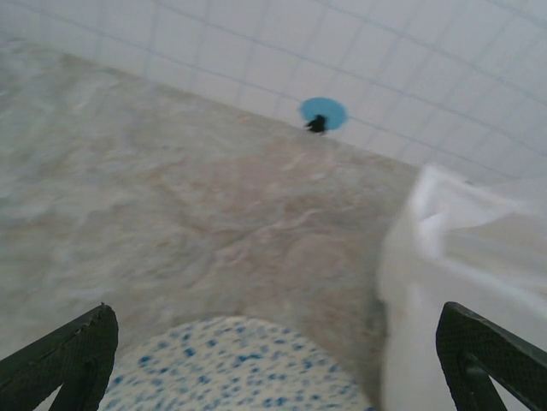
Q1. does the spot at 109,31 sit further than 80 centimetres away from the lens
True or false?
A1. false

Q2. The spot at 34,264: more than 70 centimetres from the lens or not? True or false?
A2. false

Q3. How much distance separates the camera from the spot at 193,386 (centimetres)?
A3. 25.5

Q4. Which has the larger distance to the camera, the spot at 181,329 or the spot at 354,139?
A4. spot at 354,139

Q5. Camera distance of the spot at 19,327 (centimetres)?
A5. 24.5

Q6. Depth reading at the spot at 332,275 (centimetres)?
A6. 39.0

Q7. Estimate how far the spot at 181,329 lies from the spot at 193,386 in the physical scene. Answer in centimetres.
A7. 4.5

